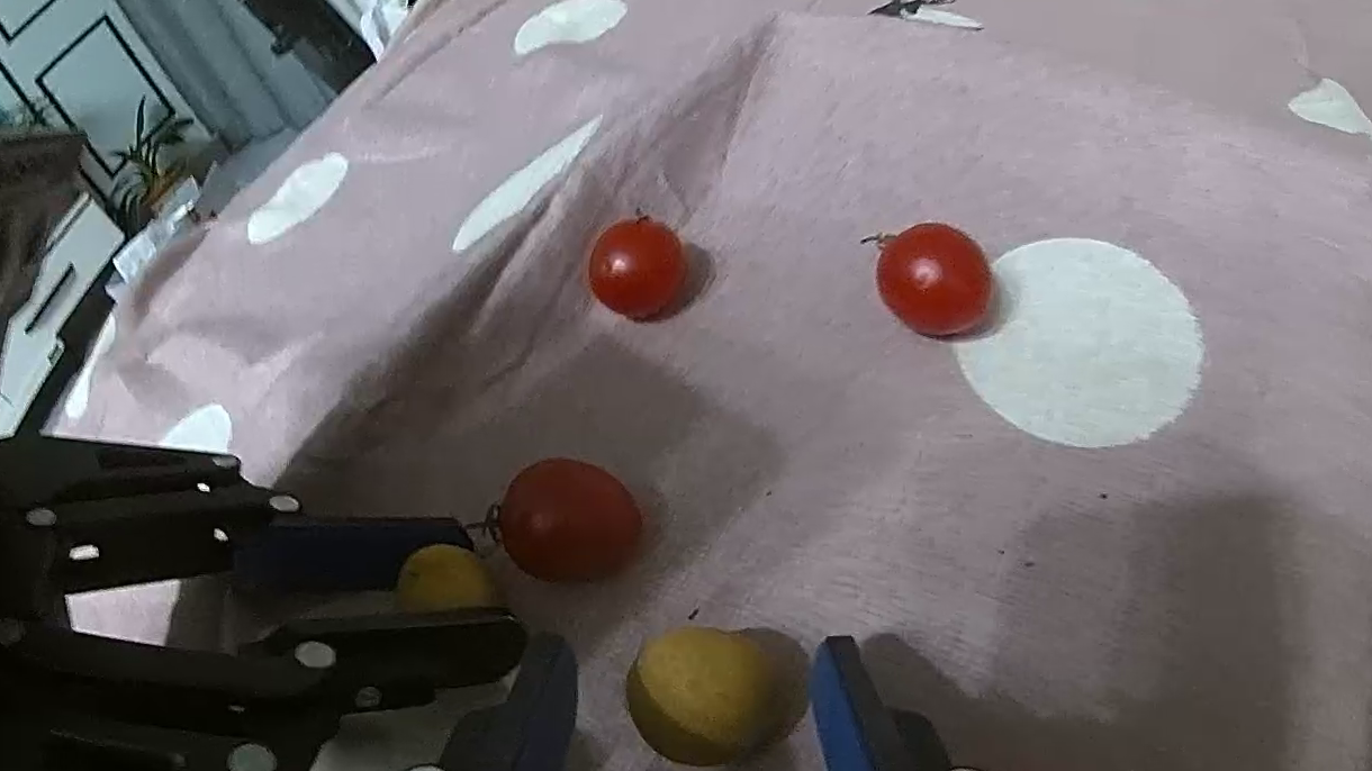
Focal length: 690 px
Operator: if the fingers only open to 20 millimeters, is the round fruit at x=570, y=524 narrow enough for them?
A) No
B) Yes
Robot: A
Operator: Would moving the tan fruit at x=439, y=576 left or right bring it to the horizontal centre of the image?
A) left
B) right
Robot: B
Operator: quick one: does the tomato at x=932, y=275 move right or left to get to the round fruit at x=570, y=524?
A) right
B) left
Robot: B
Operator: On screen, must the tomato at x=932, y=275 move down or up to reach the tan fruit at x=439, y=576?
A) down
B) up
Robot: A
Operator: In image coordinates, must the tomato at x=932, y=275 move up or down to reach the round fruit at x=570, y=524?
A) down
B) up
Robot: A
